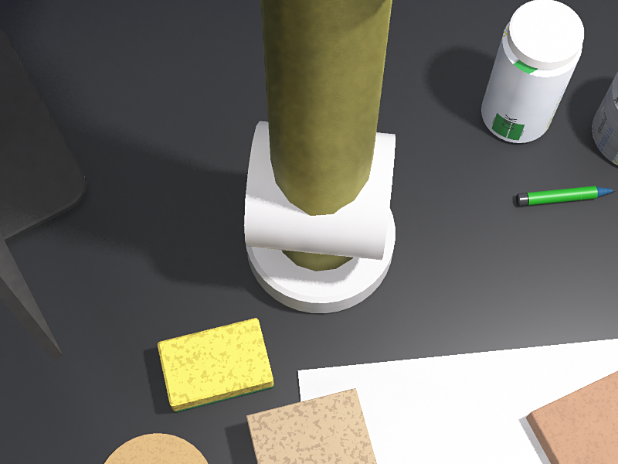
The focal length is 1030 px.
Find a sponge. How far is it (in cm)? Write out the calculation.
Location: (215, 365)
Endpoints: (165, 378), (266, 352)
Size in pixels = √((266 − 165)² + (378 − 352)²) = 104 px
Actual size ≈ 8.4 cm
Depth = focal length × actual size / size in pixels = 1030 × 8.4 / 104 = 83.2 cm
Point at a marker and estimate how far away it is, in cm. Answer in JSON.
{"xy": [561, 196], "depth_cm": 91.4}
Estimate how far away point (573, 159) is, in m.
0.94
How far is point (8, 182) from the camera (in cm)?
92.1
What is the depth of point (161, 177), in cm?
93.3
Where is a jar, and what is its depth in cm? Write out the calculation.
Location: (531, 69)
Endpoints: (496, 55), (566, 86)
Size in pixels = √((566 − 496)² + (86 − 55)²) = 77 px
Actual size ≈ 6.4 cm
Depth = focal length × actual size / size in pixels = 1030 × 6.4 / 77 = 85.6 cm
